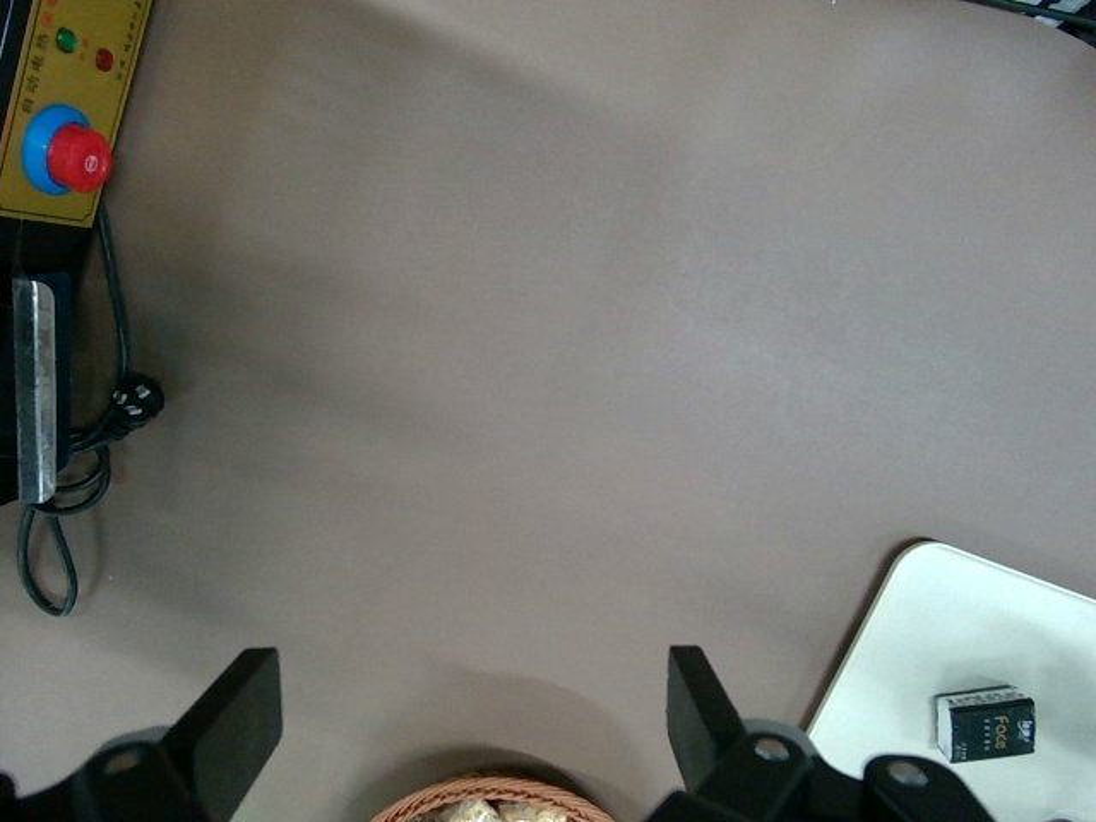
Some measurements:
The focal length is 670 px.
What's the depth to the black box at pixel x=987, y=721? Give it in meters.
0.529 m
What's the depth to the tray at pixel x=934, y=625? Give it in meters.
0.540 m
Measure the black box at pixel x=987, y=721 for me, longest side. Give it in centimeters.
7.6 cm
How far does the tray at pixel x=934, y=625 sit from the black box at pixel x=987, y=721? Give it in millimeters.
82 mm
